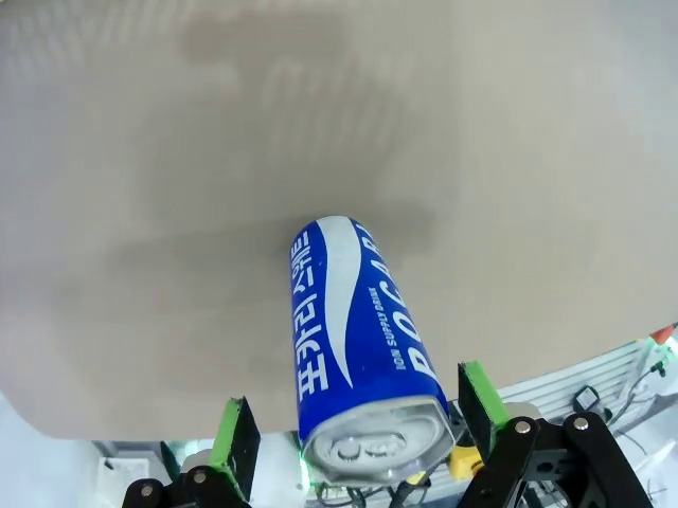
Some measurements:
The photo places the blue slim aluminium drink can at a depth of 10.7 cm.
Measured across, the blue slim aluminium drink can comes to 4.7 cm.
